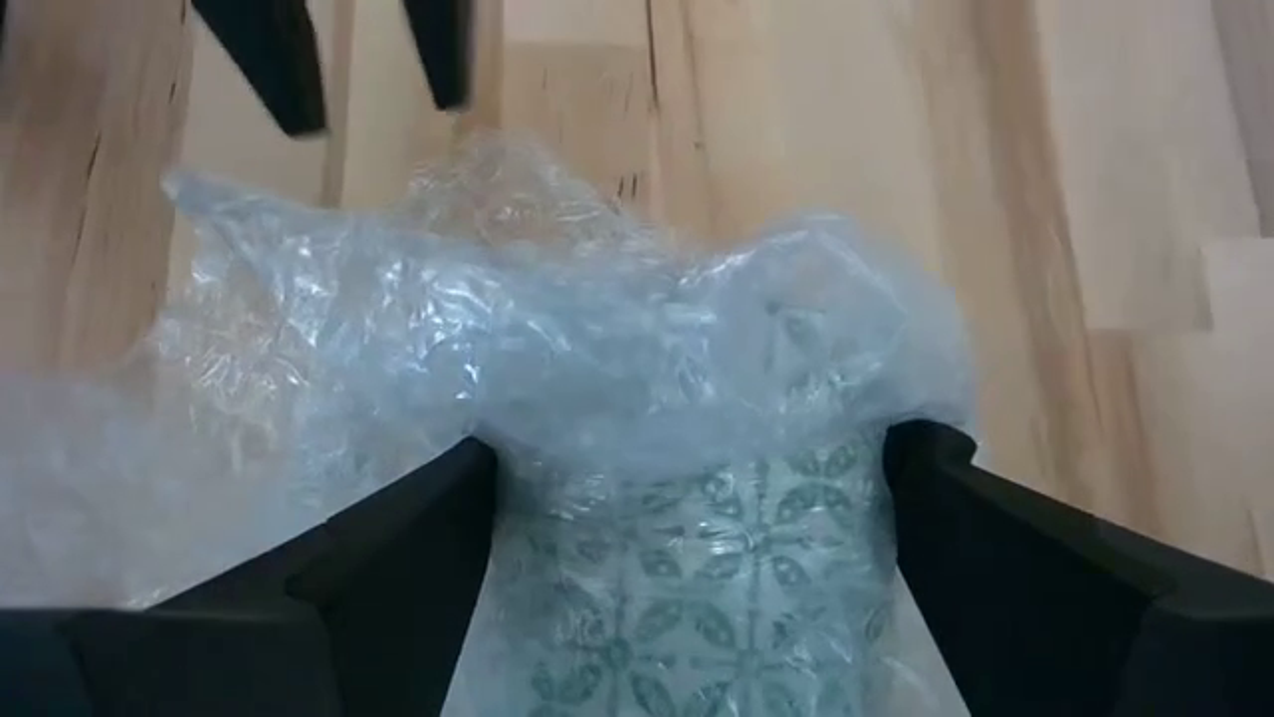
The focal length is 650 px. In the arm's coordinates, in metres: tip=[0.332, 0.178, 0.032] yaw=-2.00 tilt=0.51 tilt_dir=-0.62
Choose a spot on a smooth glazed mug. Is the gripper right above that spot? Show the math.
Smooth glazed mug: pixel (685, 578)
Spot straight below the gripper: (699, 470)
Offset right in the picture ≈ -0.002 m
Offset up in the picture ≈ -0.017 m
Picture right, in the arm's axes = (cos(yaw), sin(yaw)) = (cos(-2.00), sin(-2.00)) = (-0.416, -0.909)
Picture up, in the arm's axes = (-sin(yaw), cos(yaw)) = (0.909, -0.416)
Move = offset right × picture right + offset up × picture up = -0.002 × (-0.416, -0.909) + (-0.017) × (0.909, -0.416) = (-0.015, 0.009) m
Goal = tip + move = (0.332, 0.178) + (-0.015, 0.009) = (0.317, 0.187) m
Length of the move = √((-0.015)² + 0.009²) = 0.017 m
Lined up (within 0.02 m)? 0.017 < 0.02, so yes
